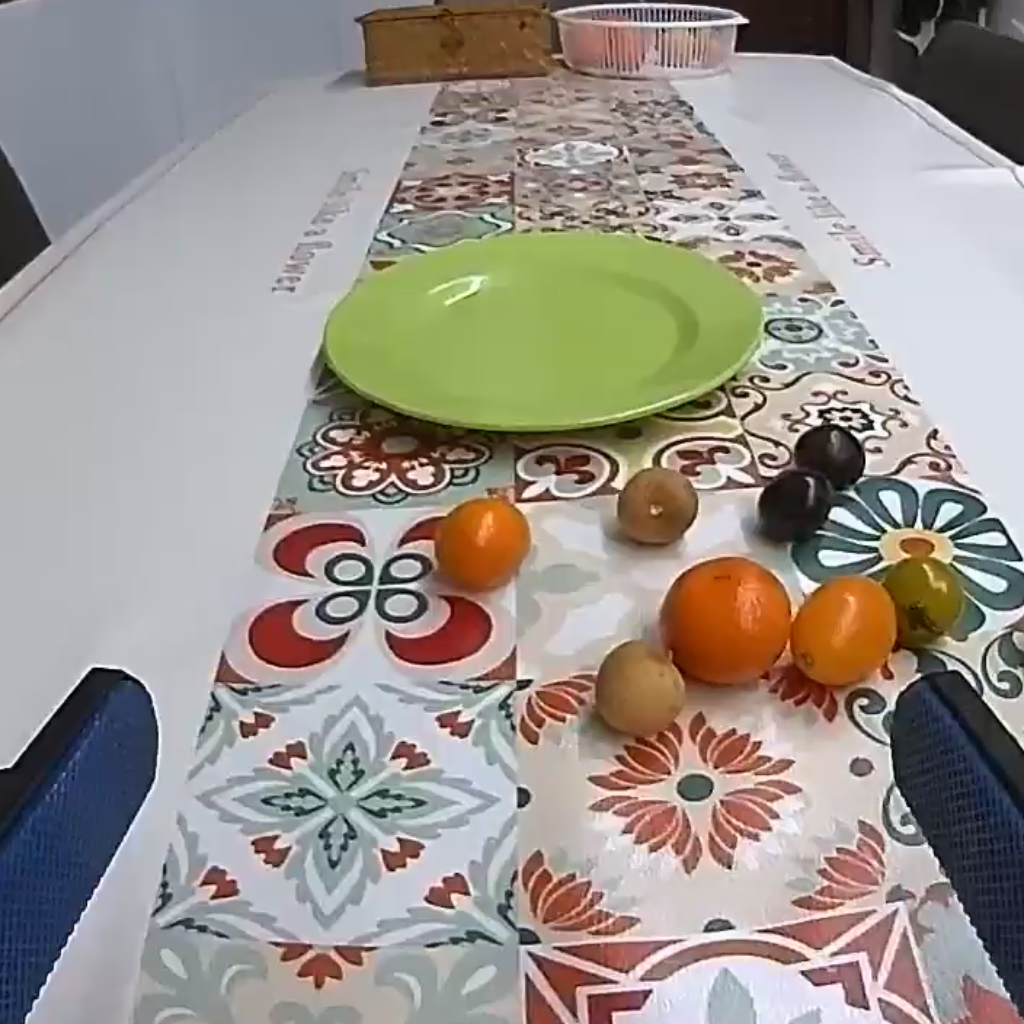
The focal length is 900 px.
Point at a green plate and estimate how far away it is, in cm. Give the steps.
Pixel: (553, 330)
Edges: (326, 331), (761, 331)
Apparent size = 761 − 326 = 435 px
Actual size ≈ 21.7 cm
Depth = focal length × actual size ÷ apparent size = 900 × 21.7 ÷ 435 = 44.9 cm
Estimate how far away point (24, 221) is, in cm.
114.5
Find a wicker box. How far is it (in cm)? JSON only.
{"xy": [408, 41], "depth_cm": 112.2}
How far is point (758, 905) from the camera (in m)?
0.20
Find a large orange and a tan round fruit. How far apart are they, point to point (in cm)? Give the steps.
Large orange: at (723, 613), depth ≈ 25.2 cm
Tan round fruit: at (643, 691), depth ≈ 24.0 cm
Offset in the image plane ≈ 3.1 cm
Depth offset = 25.2 − 24.0 = 1.2 cm
Total distance = √(offset in the image plane² + depth offset²) = √(3.1² + 1.2²) = 3.3 cm
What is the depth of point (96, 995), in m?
0.18
